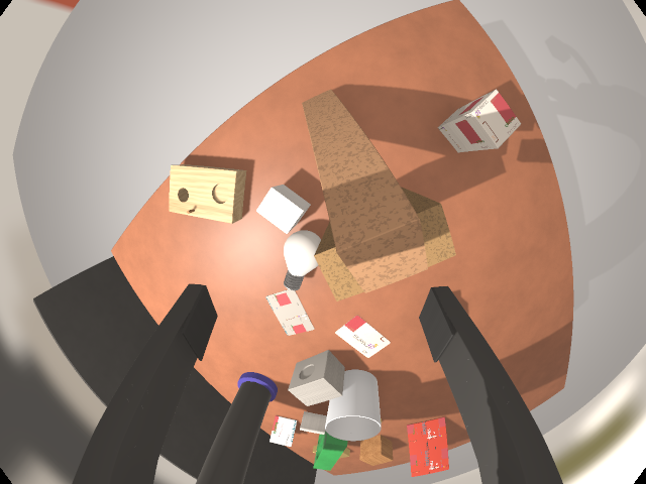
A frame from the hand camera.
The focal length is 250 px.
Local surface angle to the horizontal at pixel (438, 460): 46 degrees
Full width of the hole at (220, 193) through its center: 3 centimeters
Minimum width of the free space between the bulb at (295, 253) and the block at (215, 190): 8 centimeters
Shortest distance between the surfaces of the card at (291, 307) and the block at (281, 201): 10 centimeters
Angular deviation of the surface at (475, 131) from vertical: 0 degrees
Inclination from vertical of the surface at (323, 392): 90 degrees
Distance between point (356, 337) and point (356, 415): 14 centimeters
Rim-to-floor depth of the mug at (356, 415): 11 centimeters
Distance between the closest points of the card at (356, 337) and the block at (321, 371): 4 centimeters
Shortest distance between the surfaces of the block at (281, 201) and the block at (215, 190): 4 centimeters
